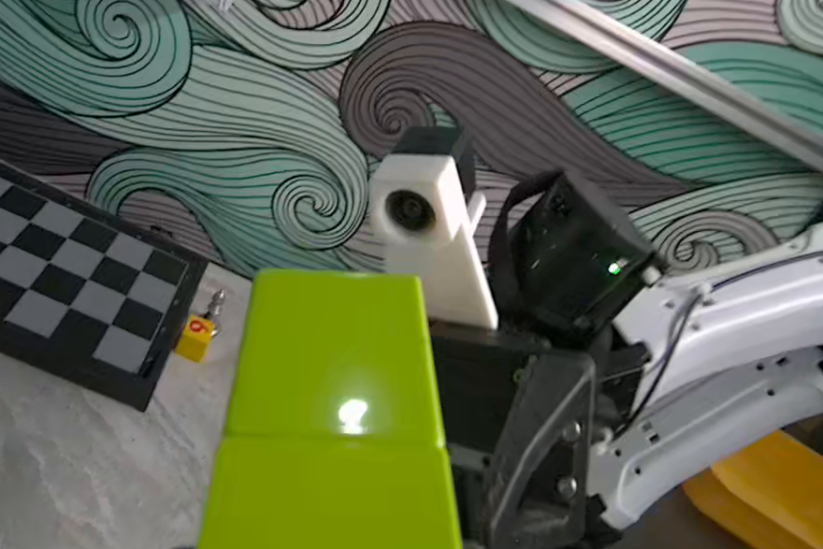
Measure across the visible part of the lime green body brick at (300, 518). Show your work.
Physical size ≈ 3.2 cm
Opposite edges: (204, 517), (456, 520)
Size in the image = √((456 − 204)² + (520 − 517)²) = 252 px
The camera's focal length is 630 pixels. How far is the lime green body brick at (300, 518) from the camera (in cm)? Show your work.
Distance from the camera = focal length × physical size / size in the image = 630 × 3.2 / 252 = 8.0 cm
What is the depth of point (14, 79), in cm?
75.0
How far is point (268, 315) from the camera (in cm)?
11.1
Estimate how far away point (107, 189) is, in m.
0.810
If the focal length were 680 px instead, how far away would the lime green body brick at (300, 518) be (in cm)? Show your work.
Distance from the camera = focal length × physical size / size in the image = 680 × 3.2 / 252 = 8.6 cm
